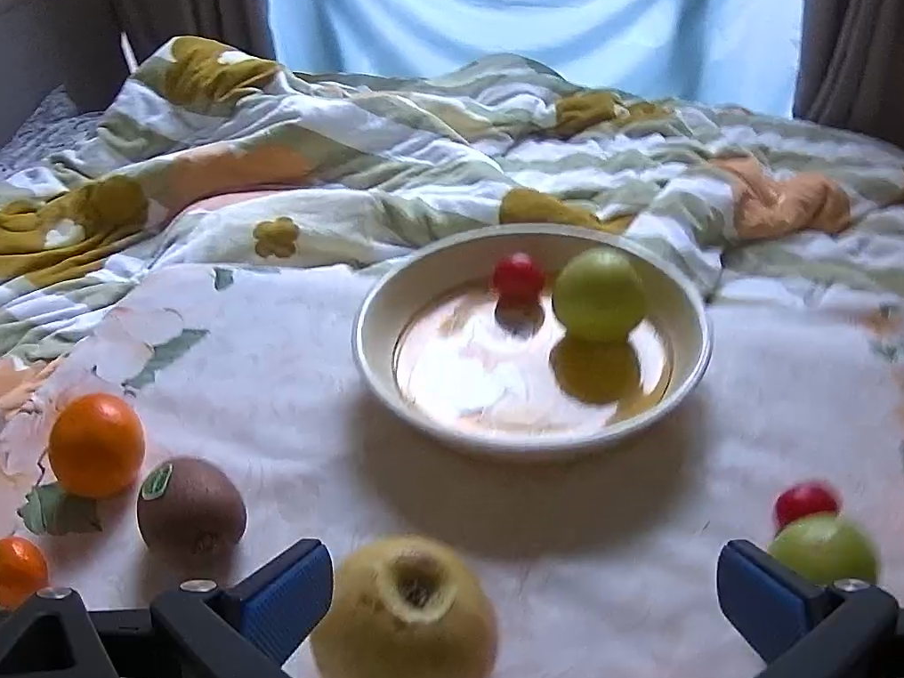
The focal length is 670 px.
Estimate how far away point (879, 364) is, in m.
0.378
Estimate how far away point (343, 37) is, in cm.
147.1
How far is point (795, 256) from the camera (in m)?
0.818
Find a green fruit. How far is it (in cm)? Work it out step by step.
Location: (597, 295)
Edge pixels: (599, 247), (599, 342)
Span in pixels = 342 - 247 = 95 px
Physical span ≈ 5.3 cm
Distance from the camera = focal length * physical span / span in pixels = 670 * 5.3 / 95 = 37.4 cm
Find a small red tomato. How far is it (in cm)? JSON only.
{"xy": [804, 501], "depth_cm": 27.9}
